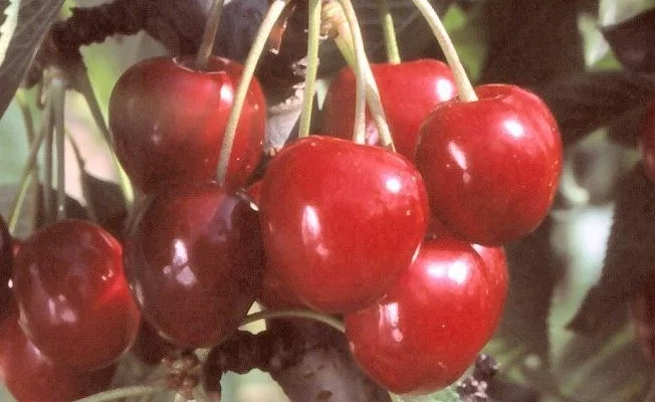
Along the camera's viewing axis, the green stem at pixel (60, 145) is 24 centimeters out.
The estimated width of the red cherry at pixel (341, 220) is 2 centimeters.
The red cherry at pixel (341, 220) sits 19 centimeters from the camera.
